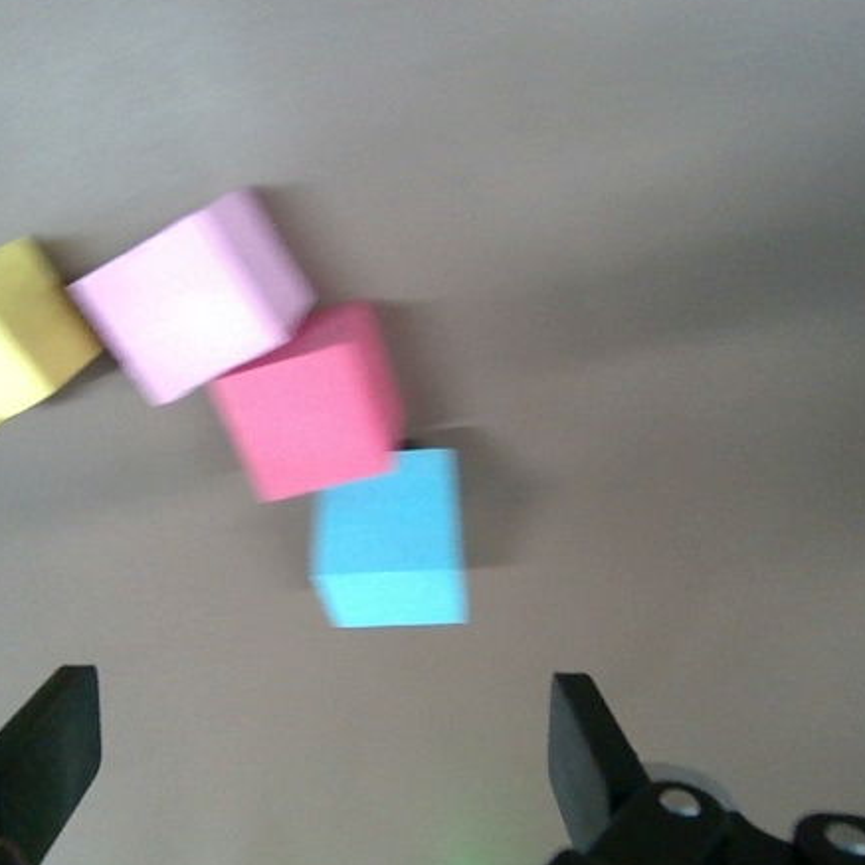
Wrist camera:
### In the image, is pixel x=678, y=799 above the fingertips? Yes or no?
No.

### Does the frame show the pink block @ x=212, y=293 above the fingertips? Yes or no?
Yes.

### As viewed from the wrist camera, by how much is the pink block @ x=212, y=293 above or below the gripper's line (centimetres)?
Looks like 10 centimeters up.

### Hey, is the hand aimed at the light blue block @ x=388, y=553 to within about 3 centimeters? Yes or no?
yes

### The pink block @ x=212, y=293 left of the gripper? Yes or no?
yes

